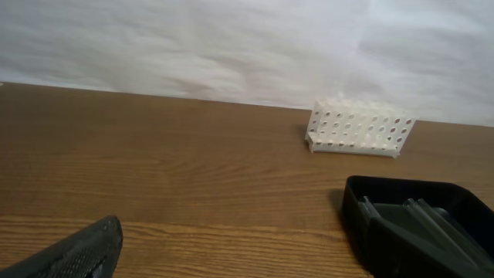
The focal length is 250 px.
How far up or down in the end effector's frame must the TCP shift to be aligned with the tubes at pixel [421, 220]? Down 180 millimetres.
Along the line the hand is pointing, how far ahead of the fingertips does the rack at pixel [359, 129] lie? 356 millimetres.
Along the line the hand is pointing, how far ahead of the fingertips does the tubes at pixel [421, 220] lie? 196 millimetres.
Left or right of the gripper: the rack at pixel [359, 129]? Right.
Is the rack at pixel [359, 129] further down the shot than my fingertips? No.
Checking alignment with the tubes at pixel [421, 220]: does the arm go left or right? Right.
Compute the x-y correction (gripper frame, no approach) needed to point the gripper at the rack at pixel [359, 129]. Right 206 millimetres, then down 112 millimetres.
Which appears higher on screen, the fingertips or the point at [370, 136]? The point at [370, 136].
